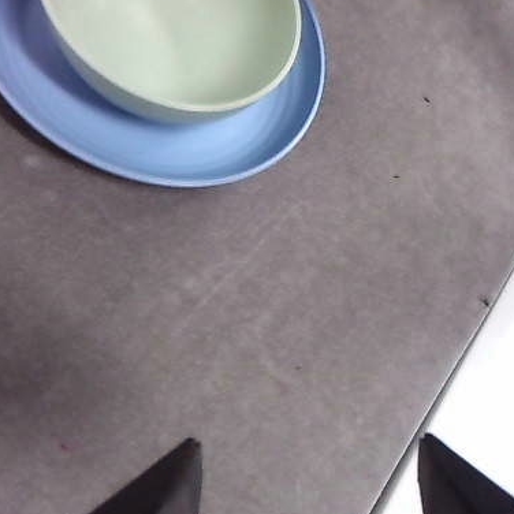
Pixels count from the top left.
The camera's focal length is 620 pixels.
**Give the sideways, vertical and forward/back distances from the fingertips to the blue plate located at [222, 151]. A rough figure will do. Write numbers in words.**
left two inches, up one inch, forward eleven inches

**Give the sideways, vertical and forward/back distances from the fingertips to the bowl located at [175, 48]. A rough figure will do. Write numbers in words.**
left three inches, up three inches, forward twelve inches

